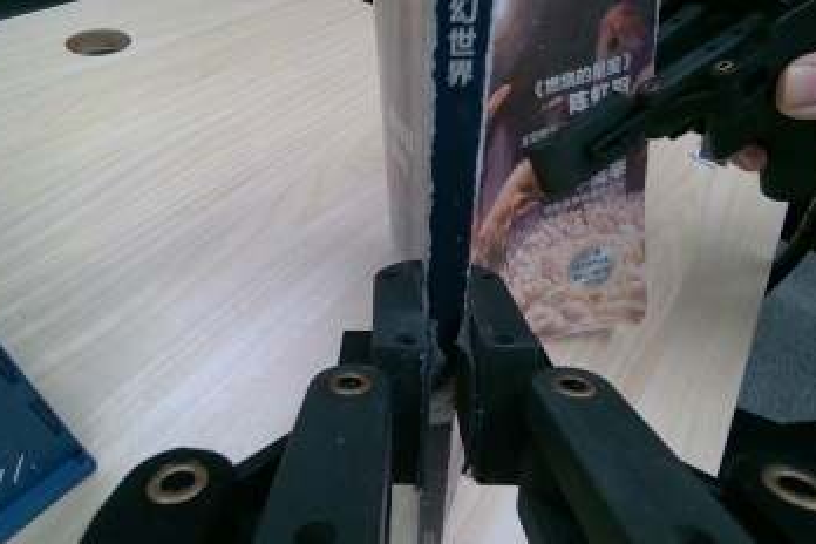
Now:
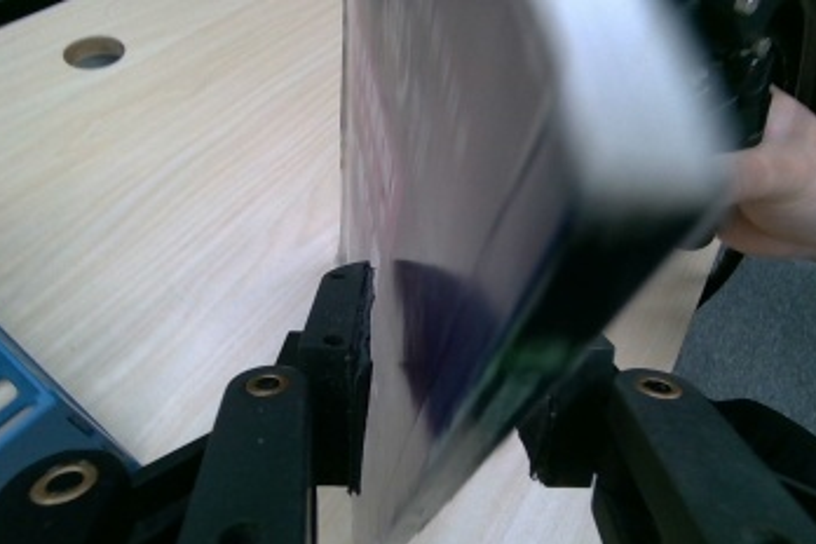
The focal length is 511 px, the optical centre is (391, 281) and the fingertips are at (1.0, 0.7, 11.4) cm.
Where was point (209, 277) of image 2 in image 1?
[198, 248]
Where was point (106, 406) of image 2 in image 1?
[56, 380]
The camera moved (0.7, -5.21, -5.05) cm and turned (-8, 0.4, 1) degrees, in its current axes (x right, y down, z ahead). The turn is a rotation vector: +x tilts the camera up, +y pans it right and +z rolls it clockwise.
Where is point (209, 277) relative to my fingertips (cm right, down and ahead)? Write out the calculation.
Same point in image 1: (198, 248)
Lens distortion: small
With the camera's turn undone = (198, 248) rotated by (8, -0.4, -1) degrees = (189, 179)
Parallax in y = 179 − 277 = -98 px
Pixels from centre = 179 − 281 = -102 px
Depth = (focal length × move down − pixels from centre × move ahead) / parallax = (511 × (-5.21) − (-102) × (-5.05)) / (-98) = (-2662.31 − 515.1) / (-98) = -3177.41 / (-98) = 32.4 cm
Right of the camera = (x − centre x) × depth / focal length = (209 − 391) × 32.4 / 511 = -11.5 cm
Down from the camera = (y − centre y) × depth / focal length = (277 − 281) × 32.4 / 511 = -0.3 cm
Offset = (right, down, depth) − fingertips = (-11.5, -0.3, 32.4) − (1.0, 0.7, 11.4) = (-12.5, -1.0, 21.0) cm
If I closed now, would that point be between the fingertips? no
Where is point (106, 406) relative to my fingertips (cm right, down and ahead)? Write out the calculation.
Same point in image 1: (56, 380)
Lens distortion: small
With the camera's turn undone = (56, 380) rotated by (8, -0.4, -1) degrees = (58, 313)
Parallax in y = 313 − 406 = -93 px
Pixels from centre = 313 − 281 = 32 px
Depth = (focal length × move down − pixels from centre × move ahead) / parallax = (511 × (-5.21) − 32 × (-5.05)) / (-93) = (-2662.31 − (-161.6)) / (-93) = -2500.71 / (-93) = 26.9 cm
Right of the camera = (x − centre x) × depth / focal length = (106 − 391) × 26.9 / 511 = -15.0 cm
Down from the camera = (y − centre y) × depth / focal length = (406 − 281) × 26.9 / 511 = 6.6 cm
Offset = (right, down, depth) − fingertips = (-15.0, 6.6, 26.9) − (1.0, 0.7, 11.4) = (-16.0, 5.9, 15.5) cm
If I closed now, would that point be between the fingertips? no
